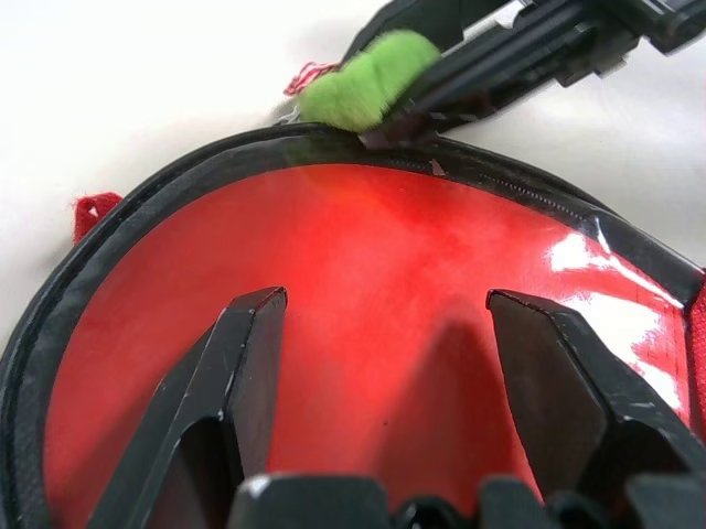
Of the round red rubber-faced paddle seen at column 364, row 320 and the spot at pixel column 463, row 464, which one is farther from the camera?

The round red rubber-faced paddle seen at column 364, row 320.

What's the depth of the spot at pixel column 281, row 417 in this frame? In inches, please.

Approx. 3.8 in.

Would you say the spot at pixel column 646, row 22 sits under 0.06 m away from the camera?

No.

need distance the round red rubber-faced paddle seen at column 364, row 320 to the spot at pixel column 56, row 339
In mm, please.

Approx. 71 mm.

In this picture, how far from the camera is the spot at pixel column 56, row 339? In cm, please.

Approx. 9.5 cm.

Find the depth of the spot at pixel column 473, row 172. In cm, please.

Approx. 13.8 cm.

